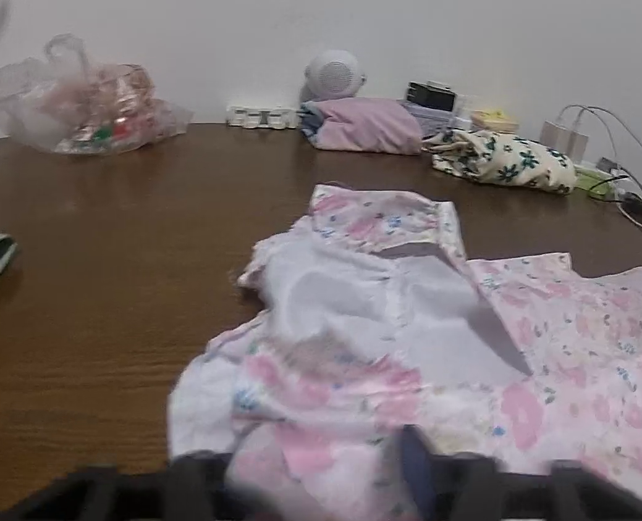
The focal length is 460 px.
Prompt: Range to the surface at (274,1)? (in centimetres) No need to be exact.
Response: 62

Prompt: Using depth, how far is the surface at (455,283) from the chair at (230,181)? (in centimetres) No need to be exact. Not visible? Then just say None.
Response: None

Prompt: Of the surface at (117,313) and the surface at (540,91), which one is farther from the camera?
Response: surface at (540,91)

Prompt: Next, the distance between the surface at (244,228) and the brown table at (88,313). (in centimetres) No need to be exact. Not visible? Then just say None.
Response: 15

